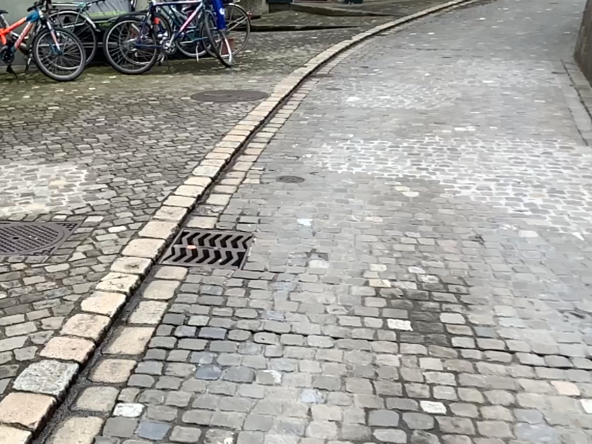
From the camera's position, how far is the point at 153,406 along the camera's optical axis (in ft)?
8.77

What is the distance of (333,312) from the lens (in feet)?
11.3

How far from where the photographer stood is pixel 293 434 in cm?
258

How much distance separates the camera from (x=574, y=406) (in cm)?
285

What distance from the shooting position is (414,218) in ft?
15.1

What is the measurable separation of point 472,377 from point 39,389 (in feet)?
4.68

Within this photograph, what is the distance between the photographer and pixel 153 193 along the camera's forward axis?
472 cm

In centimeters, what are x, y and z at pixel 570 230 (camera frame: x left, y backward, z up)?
(-139, -454, -4)

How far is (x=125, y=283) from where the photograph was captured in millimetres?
3495

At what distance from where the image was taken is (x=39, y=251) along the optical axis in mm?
3834

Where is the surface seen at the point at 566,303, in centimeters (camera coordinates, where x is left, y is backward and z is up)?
(-110, -364, -33)

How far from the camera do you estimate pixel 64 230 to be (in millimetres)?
4115

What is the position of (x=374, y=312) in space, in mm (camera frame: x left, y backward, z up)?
(-307, -3456, -355)
